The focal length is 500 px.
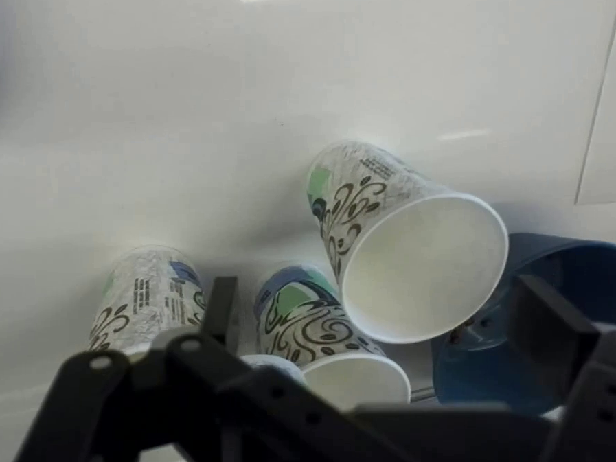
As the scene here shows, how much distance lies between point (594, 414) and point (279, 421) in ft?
0.173

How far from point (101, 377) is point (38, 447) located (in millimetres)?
19

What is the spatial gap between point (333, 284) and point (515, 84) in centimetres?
18.1

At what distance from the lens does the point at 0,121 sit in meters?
0.261

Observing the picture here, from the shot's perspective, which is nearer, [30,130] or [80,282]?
[30,130]

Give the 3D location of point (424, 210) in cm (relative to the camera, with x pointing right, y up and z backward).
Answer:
(5.3, 0.9, -23.3)

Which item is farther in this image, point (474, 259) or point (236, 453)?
point (474, 259)

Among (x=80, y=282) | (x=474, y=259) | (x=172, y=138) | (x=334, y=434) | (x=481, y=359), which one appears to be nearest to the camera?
(x=334, y=434)

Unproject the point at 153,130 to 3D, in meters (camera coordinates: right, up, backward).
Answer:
(-0.089, 0.058, -0.285)

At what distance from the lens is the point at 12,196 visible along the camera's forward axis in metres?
0.282

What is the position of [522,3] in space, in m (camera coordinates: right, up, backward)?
(0.127, 0.135, -0.307)

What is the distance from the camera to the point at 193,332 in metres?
0.117

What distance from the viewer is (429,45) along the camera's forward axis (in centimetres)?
30.4

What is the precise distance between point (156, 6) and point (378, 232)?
16.2 cm

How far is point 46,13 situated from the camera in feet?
0.796

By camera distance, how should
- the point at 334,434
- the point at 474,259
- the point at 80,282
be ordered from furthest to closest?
the point at 80,282 > the point at 474,259 > the point at 334,434

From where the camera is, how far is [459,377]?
0.430m

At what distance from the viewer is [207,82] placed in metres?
0.281

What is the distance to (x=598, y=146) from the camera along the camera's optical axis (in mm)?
378

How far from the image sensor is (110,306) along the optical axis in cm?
26.9

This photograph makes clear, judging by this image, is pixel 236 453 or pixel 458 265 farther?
pixel 458 265

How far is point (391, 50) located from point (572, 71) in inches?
5.13

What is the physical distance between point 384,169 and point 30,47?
191mm
